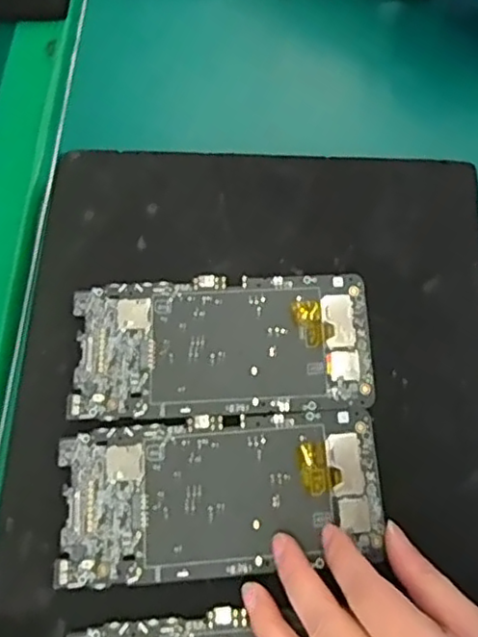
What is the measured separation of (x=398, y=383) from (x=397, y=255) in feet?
0.234

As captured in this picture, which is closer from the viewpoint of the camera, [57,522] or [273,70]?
[57,522]

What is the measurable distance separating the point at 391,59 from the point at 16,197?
0.875ft

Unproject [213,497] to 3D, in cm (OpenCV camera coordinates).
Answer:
(-1.2, 8.7, 32.0)

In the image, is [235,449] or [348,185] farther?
[348,185]

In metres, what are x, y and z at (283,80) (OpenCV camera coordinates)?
(0.033, -0.173, 0.446)

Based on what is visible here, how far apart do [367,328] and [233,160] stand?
5.06 inches

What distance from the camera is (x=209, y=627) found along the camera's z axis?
1.004ft

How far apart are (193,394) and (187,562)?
0.259ft

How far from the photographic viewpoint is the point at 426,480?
31.6 centimetres

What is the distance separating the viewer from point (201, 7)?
1.455ft

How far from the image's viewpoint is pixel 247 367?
1.102 feet

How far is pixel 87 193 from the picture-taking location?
0.372 meters

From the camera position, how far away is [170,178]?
0.370 m

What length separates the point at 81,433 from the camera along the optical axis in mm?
331

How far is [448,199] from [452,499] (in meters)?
0.165

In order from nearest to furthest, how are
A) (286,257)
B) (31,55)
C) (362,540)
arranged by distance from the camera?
(362,540), (286,257), (31,55)

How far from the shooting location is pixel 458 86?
0.410 metres

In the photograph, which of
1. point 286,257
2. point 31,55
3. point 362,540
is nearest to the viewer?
point 362,540

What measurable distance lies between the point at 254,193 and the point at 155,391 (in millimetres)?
125

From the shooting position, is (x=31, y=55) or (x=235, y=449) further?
(x=31, y=55)

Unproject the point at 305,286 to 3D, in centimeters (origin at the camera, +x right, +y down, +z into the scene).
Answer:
(3.7, -1.8, 34.6)

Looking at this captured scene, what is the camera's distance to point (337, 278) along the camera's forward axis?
13.64 inches
